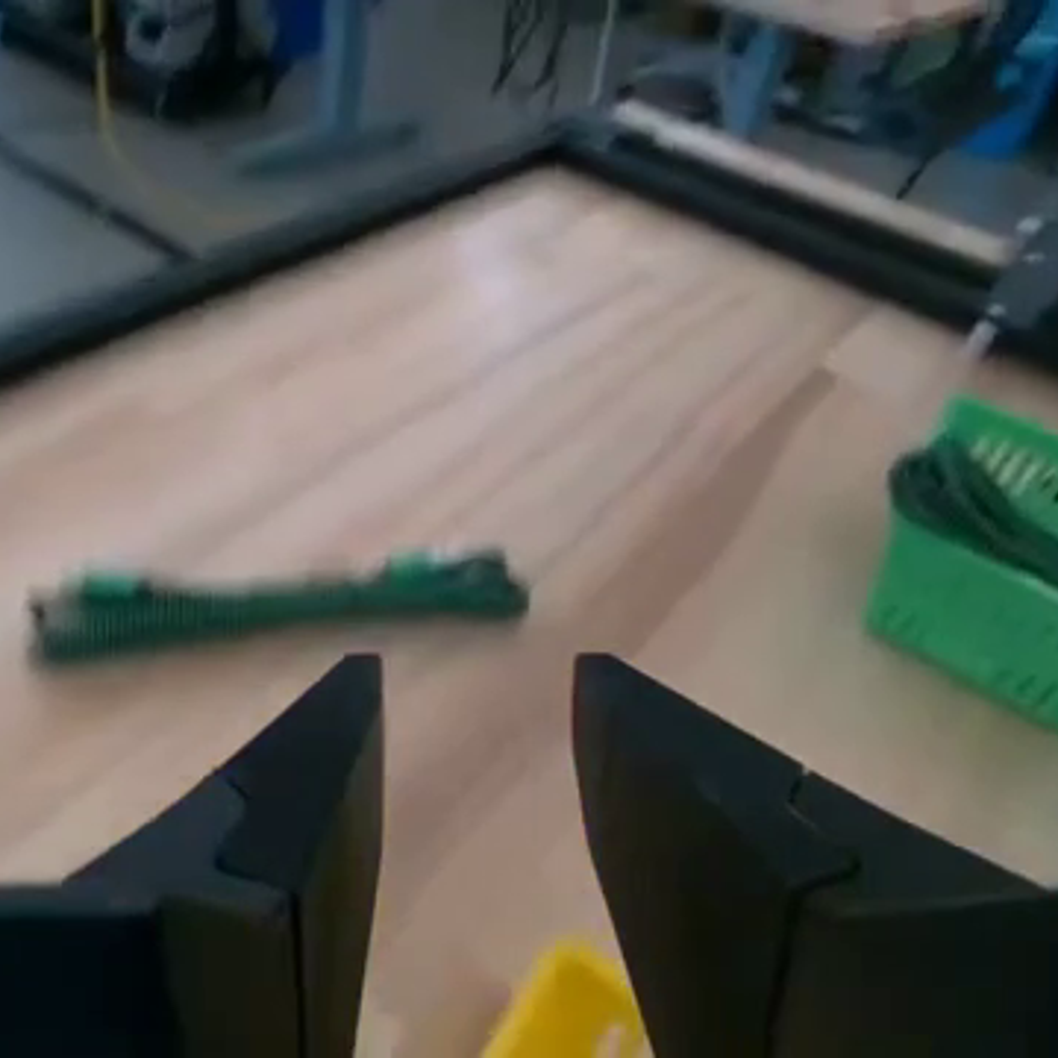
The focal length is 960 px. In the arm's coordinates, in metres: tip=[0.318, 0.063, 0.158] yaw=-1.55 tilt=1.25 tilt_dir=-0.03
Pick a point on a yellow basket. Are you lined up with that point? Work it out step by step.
Yellow basket: at (571, 988)
Where the gripper would land if it went straight down: below the picture
Gap right in the picture ≈ 0.043 m
Gap up in the picture ≈ 0.023 m
Picture right, in the arm's axes = (cos(yaw), sin(yaw)) = (cos(-1.55), sin(-1.55)) = (0.021, -1.000)
Picture up, in the arm's axes = (-sin(yaw), cos(yaw)) = (1.000, 0.021)
Move = gap right × picture right + gap up × picture up = 0.043 × (0.021, -1.000) + 0.023 × (1.000, 0.021) = (0.024, -0.043) m
Target = tip + move = (0.318, 0.063) + (0.024, -0.043) = (0.342, 0.020) m
Distance to move = √(0.024² + (-0.043)²) = 0.049 m
Lined up (within 0.02 m)? 0.049 ≥ 0.02, so no
